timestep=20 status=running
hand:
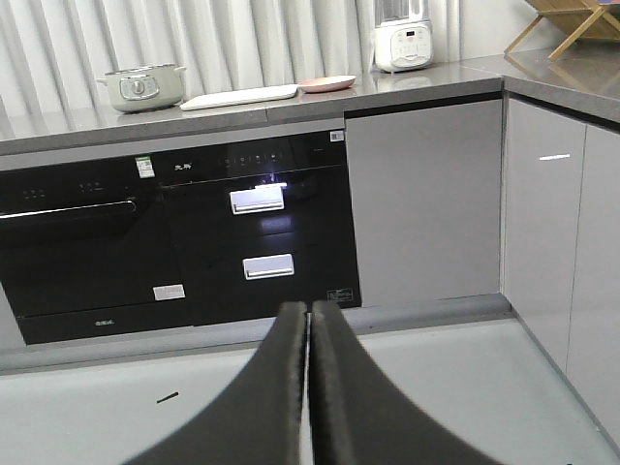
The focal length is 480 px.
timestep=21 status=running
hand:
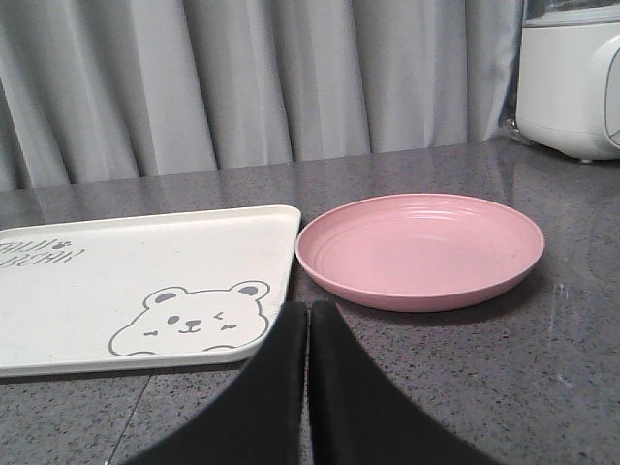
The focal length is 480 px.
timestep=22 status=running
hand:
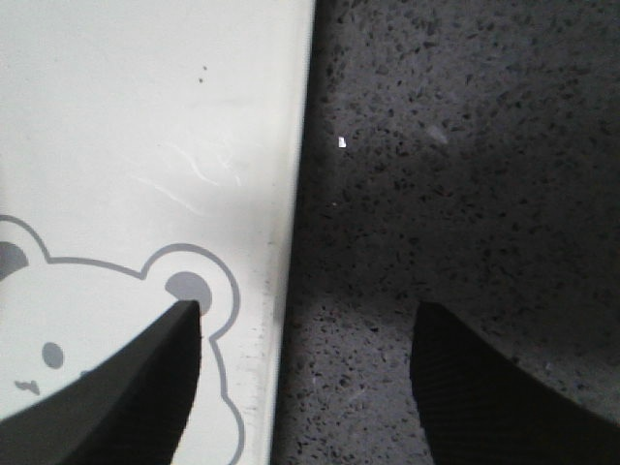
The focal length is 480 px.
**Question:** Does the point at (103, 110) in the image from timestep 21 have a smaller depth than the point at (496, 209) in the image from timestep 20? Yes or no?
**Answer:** Yes.

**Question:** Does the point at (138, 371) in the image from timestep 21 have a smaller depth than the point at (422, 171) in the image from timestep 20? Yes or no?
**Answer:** Yes.

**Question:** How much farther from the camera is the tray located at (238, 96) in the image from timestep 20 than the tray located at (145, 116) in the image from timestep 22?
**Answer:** 5.2 ft.

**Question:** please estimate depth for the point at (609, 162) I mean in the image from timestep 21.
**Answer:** 2.0 ft.

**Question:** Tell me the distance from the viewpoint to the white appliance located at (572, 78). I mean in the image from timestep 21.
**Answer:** 1.9 ft.

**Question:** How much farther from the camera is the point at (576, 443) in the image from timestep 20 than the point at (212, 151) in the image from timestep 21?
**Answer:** 1.2 ft.

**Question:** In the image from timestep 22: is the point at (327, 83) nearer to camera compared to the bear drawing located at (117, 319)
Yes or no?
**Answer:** Yes.

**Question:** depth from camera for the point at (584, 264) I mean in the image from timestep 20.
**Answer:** 3.6 ft.

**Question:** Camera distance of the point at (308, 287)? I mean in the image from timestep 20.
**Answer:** 5.4 ft.

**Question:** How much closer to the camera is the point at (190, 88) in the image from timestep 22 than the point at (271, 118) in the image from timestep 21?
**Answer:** 2.0 ft.

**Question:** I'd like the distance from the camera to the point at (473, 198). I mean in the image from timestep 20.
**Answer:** 5.0 ft.

